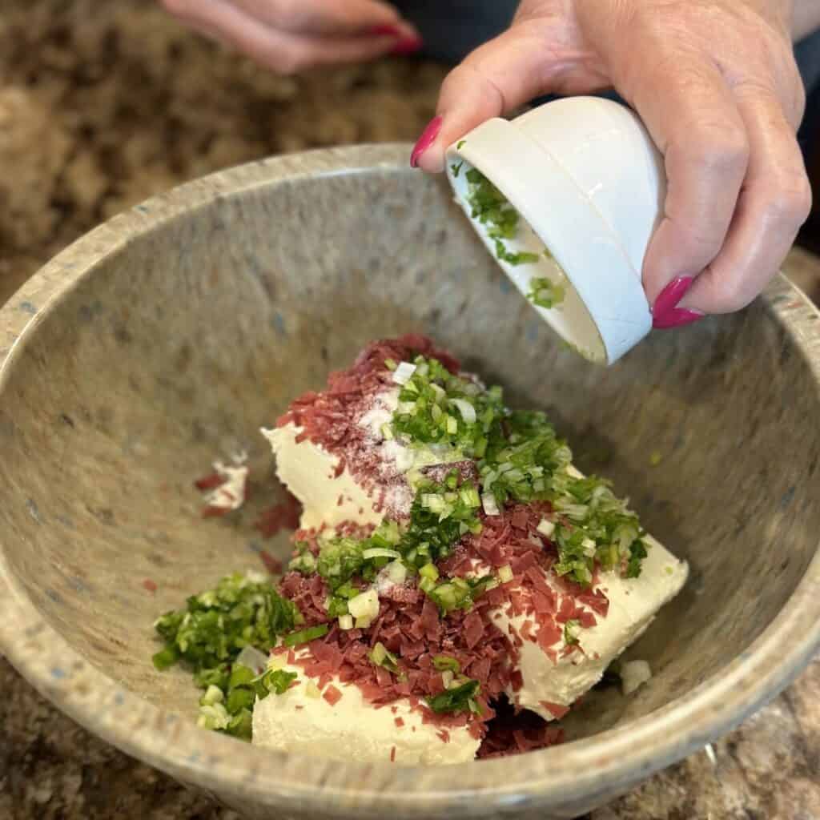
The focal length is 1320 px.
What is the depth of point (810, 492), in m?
0.35
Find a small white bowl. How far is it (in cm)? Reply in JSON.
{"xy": [575, 212], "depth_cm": 35.0}
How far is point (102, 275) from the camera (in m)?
0.40
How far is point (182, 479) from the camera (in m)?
0.42
